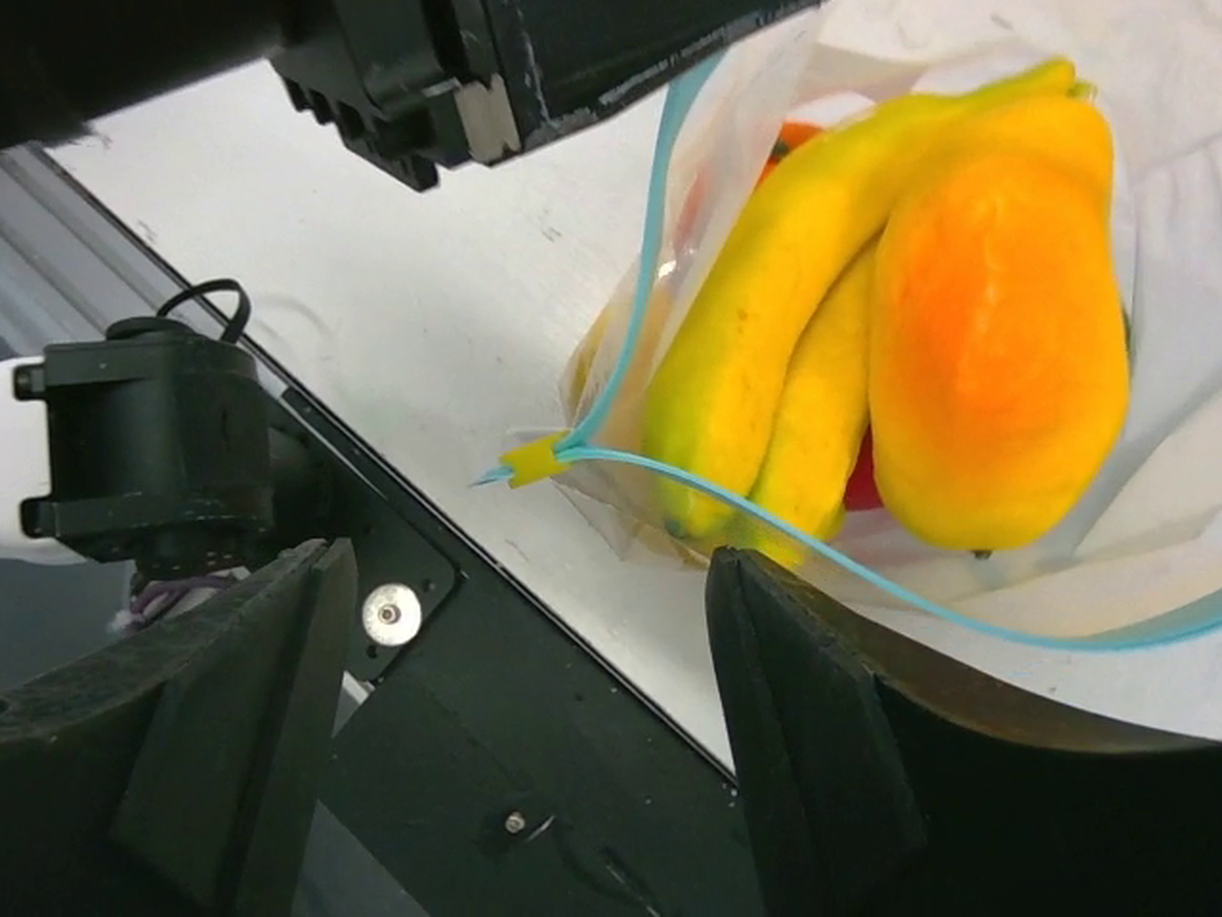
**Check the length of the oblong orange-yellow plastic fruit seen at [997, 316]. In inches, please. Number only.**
4.3

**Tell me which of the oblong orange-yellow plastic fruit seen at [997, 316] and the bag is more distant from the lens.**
bag

